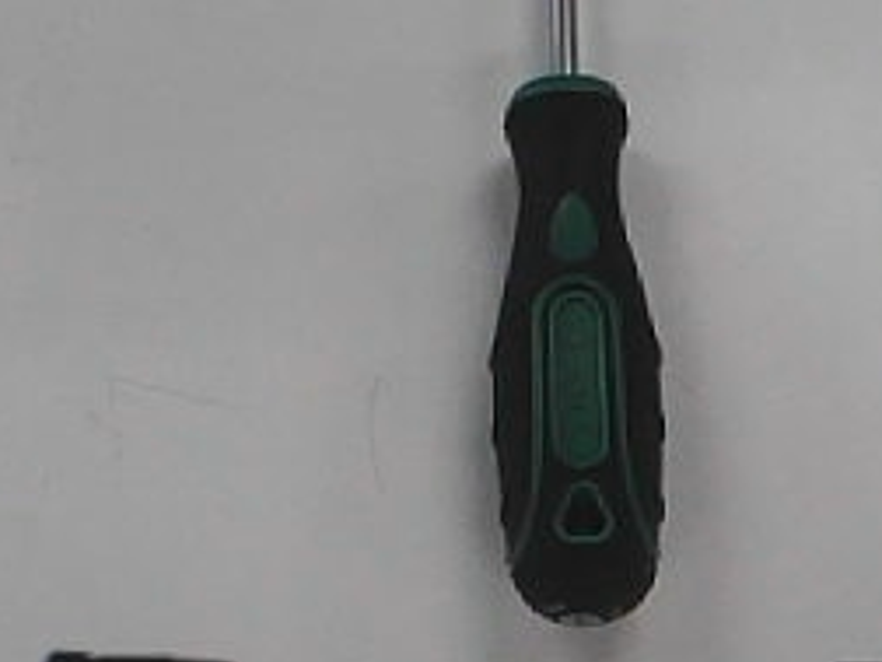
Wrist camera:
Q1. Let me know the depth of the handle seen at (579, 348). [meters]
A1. 0.313

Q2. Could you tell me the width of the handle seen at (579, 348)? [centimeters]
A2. 3.0

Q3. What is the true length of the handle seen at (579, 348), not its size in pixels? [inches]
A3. 4.2

